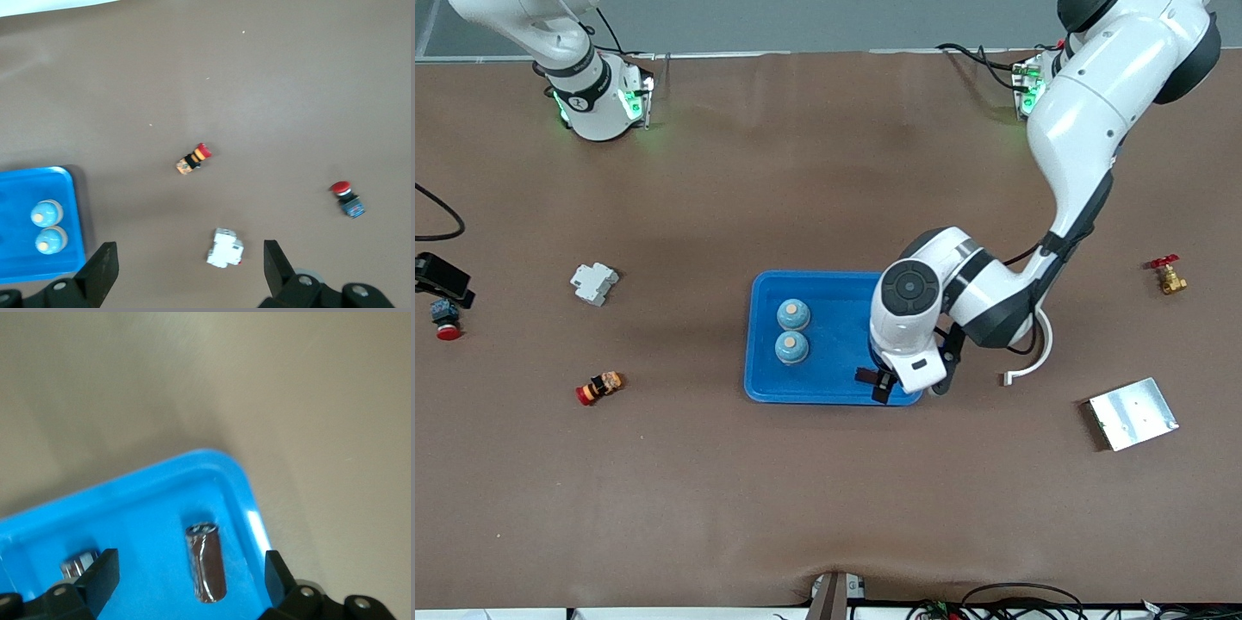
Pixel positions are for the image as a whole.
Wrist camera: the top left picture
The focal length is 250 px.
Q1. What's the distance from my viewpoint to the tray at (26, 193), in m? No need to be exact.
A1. About 0.59 m

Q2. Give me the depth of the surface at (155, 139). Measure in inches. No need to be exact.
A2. About 23 in

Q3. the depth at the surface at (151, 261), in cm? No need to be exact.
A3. About 60 cm

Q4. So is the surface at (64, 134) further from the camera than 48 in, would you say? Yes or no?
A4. No

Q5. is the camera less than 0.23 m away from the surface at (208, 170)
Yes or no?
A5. No

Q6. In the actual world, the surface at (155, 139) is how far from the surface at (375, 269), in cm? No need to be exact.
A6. About 60 cm

